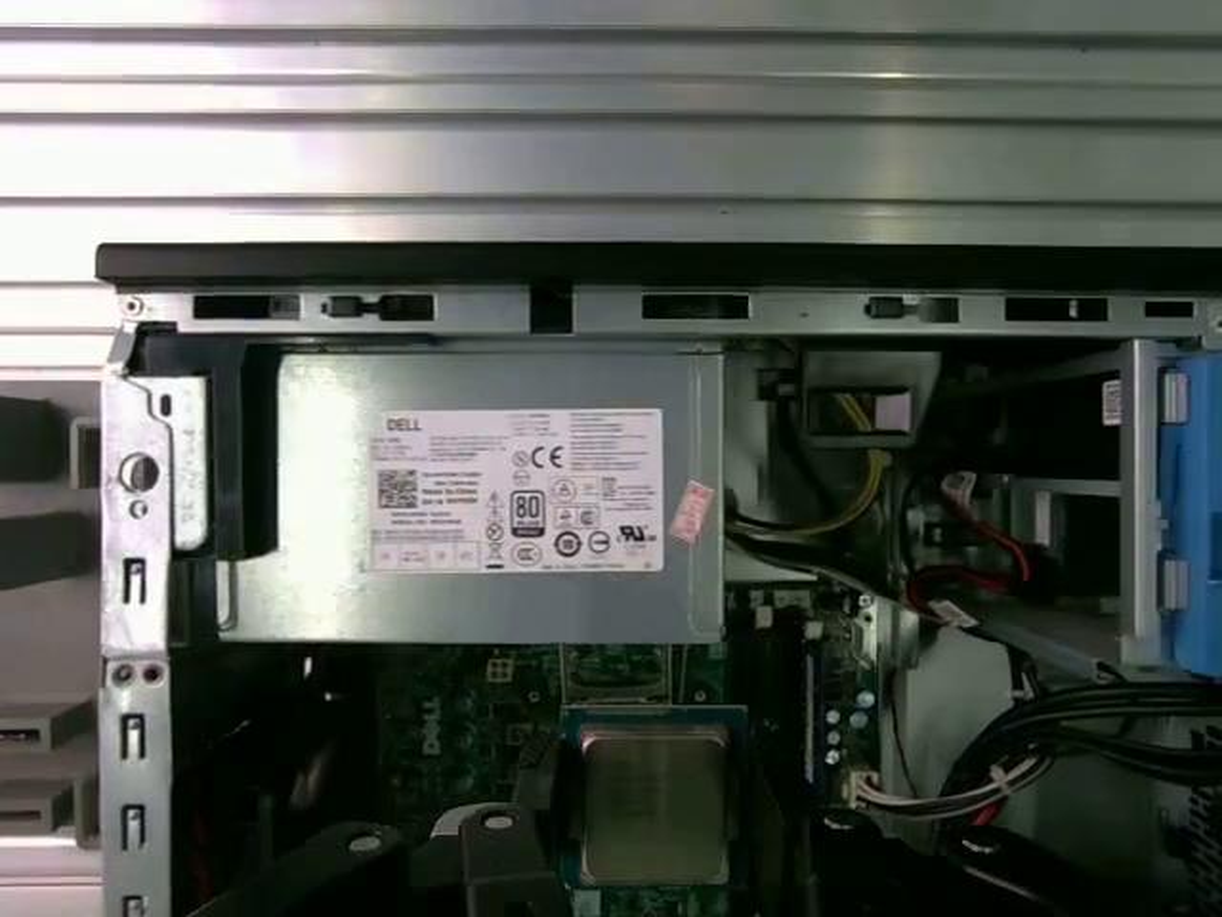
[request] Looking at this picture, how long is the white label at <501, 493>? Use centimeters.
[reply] 7.7 cm
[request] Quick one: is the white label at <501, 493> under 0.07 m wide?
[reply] yes
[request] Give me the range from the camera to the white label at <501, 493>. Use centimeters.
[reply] 19.8 cm
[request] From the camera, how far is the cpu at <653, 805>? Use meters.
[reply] 0.148 m
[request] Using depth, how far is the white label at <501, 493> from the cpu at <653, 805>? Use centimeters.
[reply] 8.6 cm
